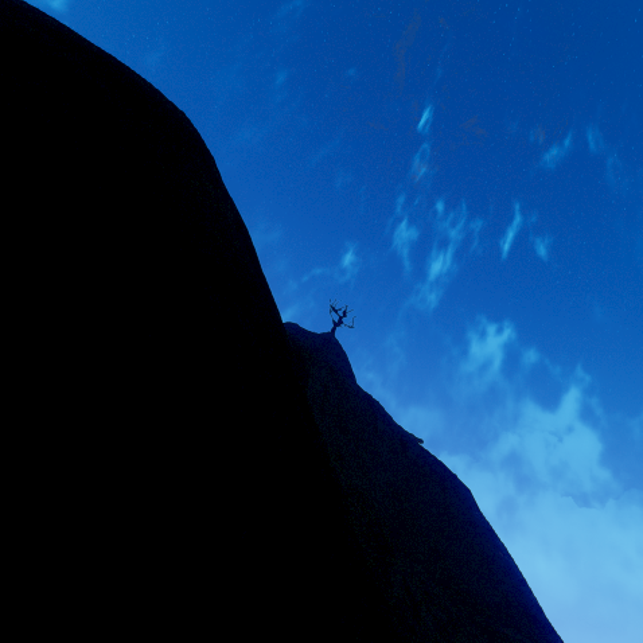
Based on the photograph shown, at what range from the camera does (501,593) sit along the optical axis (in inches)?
639

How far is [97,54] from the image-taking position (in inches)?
108

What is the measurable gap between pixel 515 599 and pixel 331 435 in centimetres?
1057

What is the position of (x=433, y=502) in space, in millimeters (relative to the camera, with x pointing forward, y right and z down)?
(18348, 4913, 7865)

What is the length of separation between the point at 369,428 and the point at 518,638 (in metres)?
8.28

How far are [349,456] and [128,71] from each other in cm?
1348

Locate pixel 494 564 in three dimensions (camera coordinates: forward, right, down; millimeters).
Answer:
(17477, 7255, 10156)

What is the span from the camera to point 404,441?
20.3 meters

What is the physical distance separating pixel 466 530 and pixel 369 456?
602cm

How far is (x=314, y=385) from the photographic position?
41.6ft

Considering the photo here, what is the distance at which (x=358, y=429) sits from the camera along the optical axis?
16.3 metres

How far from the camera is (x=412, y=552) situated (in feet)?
51.6

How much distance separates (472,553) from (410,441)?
18.1 feet

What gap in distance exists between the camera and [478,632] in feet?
39.7

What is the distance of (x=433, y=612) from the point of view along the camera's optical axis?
1023 cm

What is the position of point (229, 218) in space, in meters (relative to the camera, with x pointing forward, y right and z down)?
(3.25, -0.68, -0.76)

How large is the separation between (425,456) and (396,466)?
281 centimetres

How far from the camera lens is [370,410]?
18.2 metres
